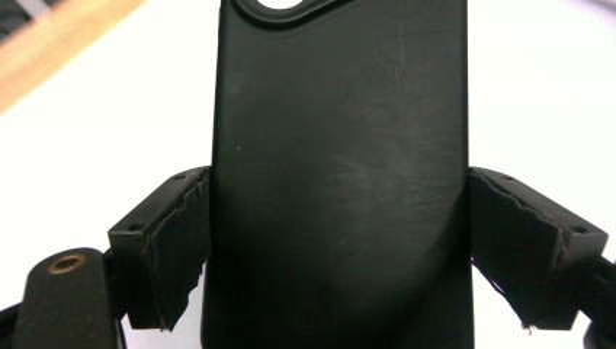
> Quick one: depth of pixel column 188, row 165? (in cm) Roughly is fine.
~20 centimeters
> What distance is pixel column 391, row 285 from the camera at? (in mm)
~83 millimeters
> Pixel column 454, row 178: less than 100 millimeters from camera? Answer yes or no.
Yes
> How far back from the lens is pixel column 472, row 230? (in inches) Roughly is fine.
~3 inches
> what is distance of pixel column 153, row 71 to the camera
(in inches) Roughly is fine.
~9 inches
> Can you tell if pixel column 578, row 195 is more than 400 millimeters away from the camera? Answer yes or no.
No
